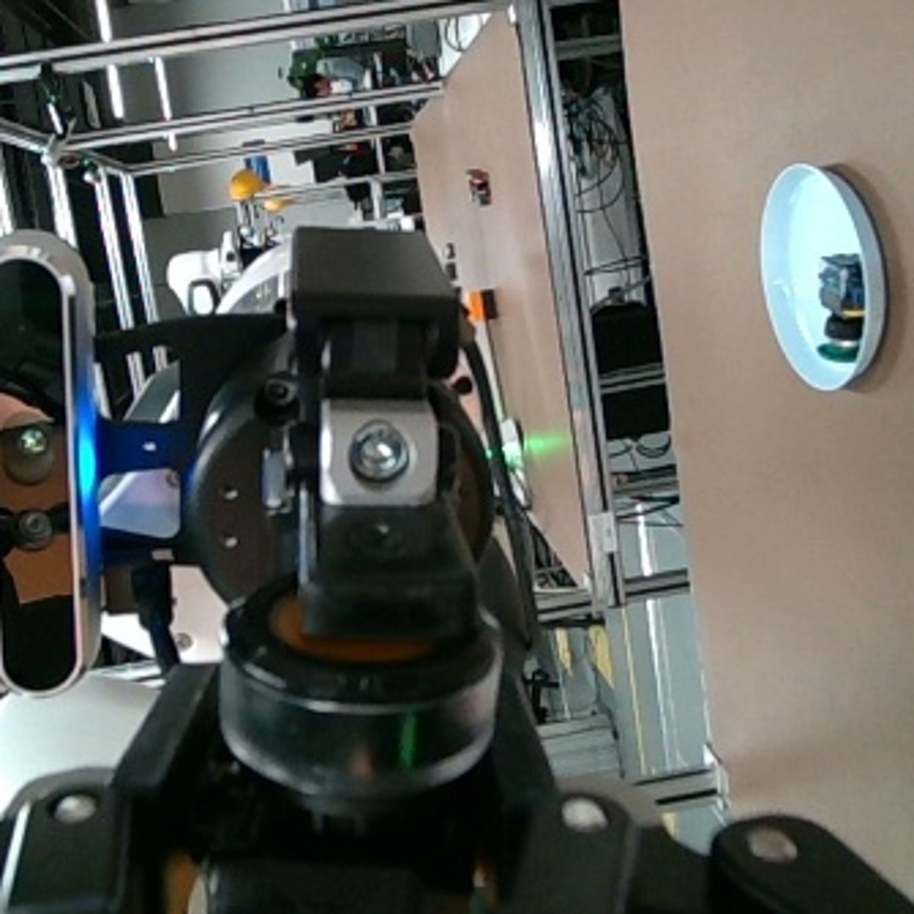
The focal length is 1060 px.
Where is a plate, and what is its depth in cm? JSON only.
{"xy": [814, 216], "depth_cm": 83.7}
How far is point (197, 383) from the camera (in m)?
0.281
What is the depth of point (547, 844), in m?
0.110
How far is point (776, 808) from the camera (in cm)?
117.6
